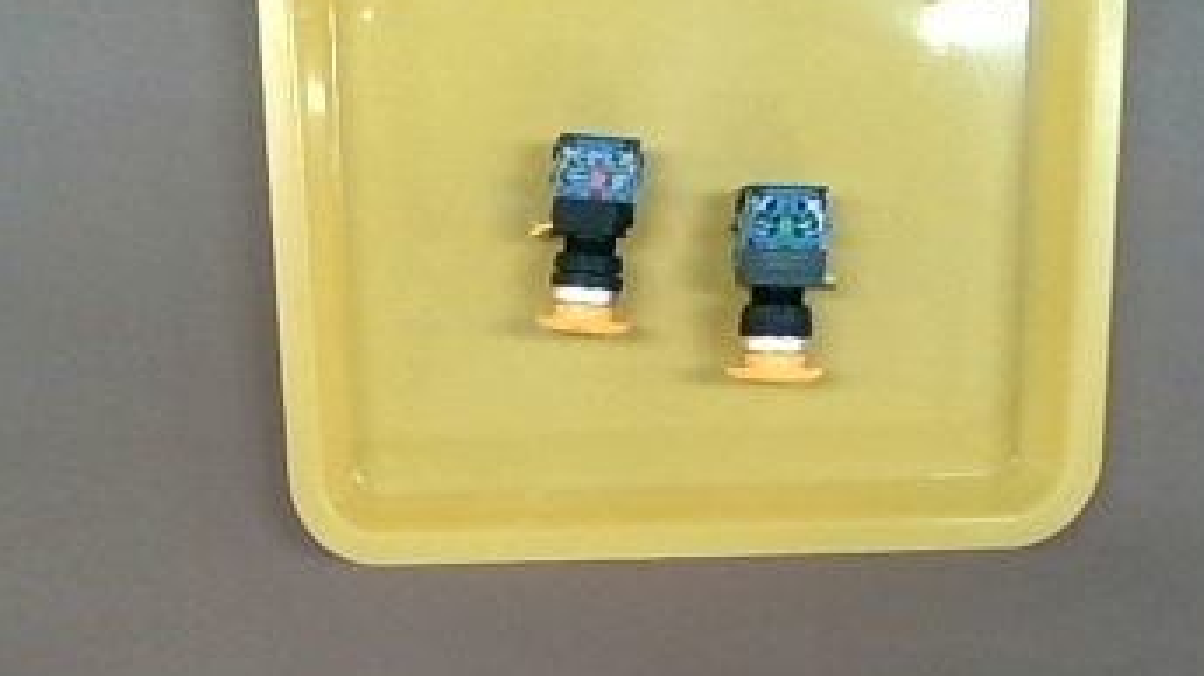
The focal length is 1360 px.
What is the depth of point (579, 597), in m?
0.595
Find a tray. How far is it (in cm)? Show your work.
Pixel: (365, 467)
Edge pixels: (274, 231), (1114, 207)
Span in the image = √((1114 - 274)² + (231 - 207)²) = 840 px
Actual span ≈ 33.2 cm
Distance = focal length × actual span / span in the image = 1360 × 33.2 / 840 = 53.8 cm
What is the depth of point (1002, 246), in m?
0.560
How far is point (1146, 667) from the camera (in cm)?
59.0
